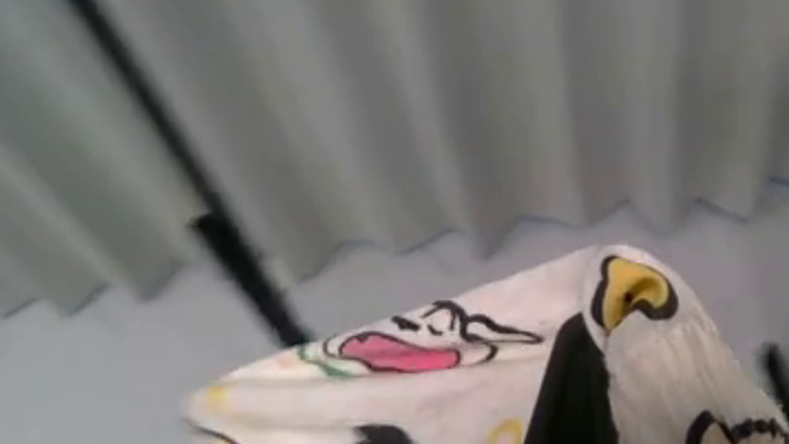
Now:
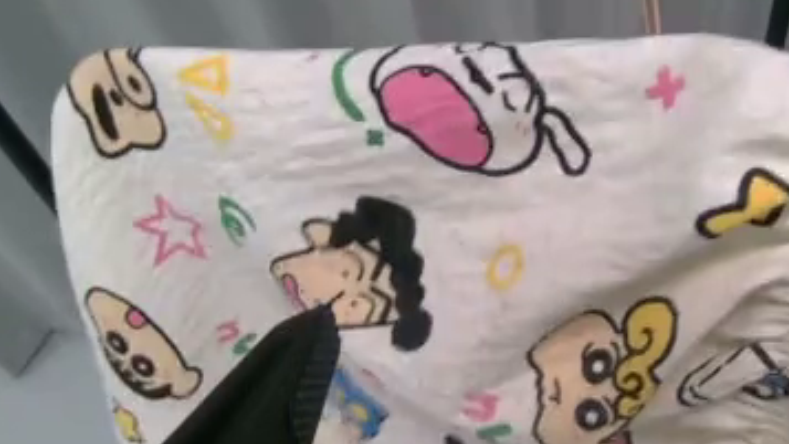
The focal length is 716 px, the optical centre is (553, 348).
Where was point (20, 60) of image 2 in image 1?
[173, 2]
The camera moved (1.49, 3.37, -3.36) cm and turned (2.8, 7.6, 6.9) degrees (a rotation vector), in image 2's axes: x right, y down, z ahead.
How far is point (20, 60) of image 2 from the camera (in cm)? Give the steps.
In image 1: (173, 2)
Lens distortion: too large to triangulate
Depth ~ 107.0 cm
